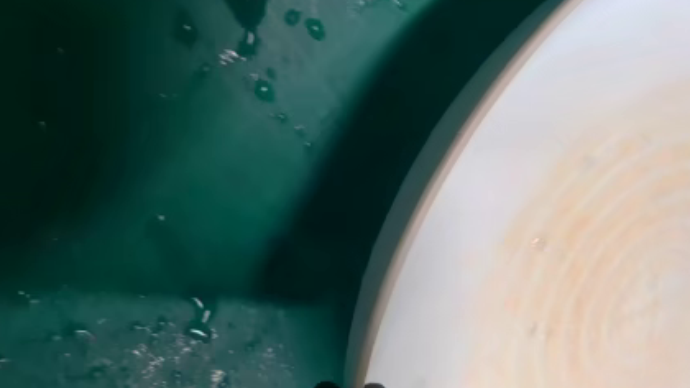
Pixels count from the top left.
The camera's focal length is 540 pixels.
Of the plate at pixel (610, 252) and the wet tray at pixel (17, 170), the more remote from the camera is the plate.
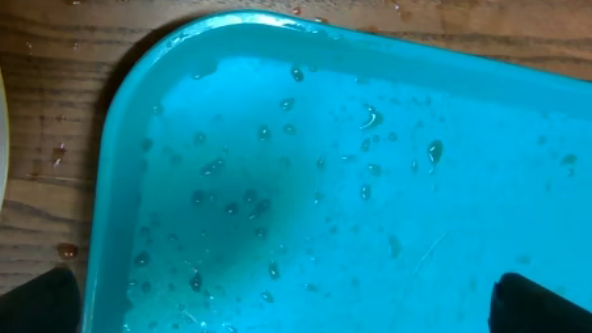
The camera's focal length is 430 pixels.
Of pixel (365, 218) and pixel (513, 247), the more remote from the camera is pixel (513, 247).
